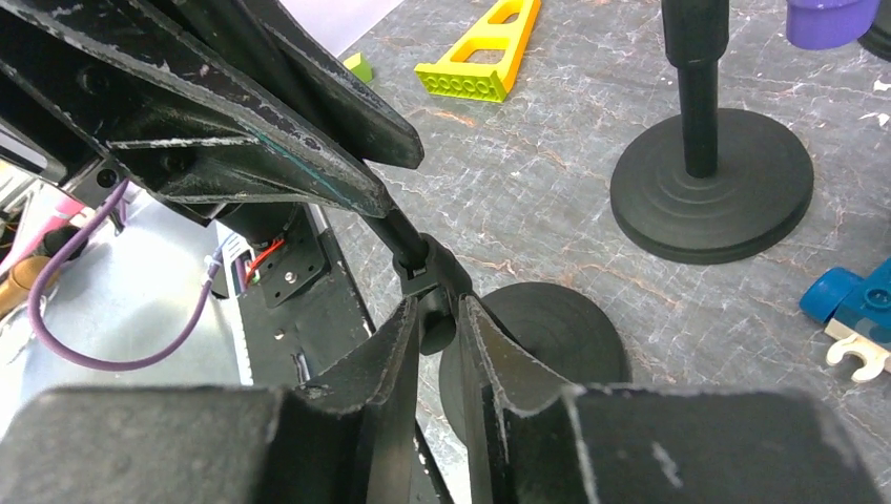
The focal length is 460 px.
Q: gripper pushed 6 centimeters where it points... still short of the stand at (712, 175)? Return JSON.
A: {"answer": true}
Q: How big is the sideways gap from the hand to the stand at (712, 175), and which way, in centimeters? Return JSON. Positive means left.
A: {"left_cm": -16.1}
